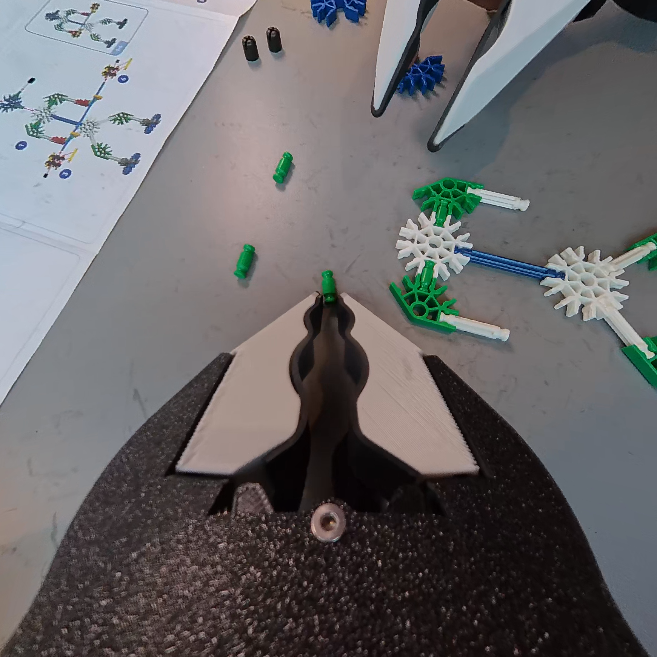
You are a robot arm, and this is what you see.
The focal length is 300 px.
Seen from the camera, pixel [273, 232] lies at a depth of 6.6 in.
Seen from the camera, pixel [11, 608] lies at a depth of 4.9 in.
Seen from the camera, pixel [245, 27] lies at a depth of 8.3 in.
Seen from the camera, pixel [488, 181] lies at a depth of 6.7 in.
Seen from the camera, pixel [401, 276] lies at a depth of 6.2 in.
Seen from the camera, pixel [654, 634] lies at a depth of 4.4 in.
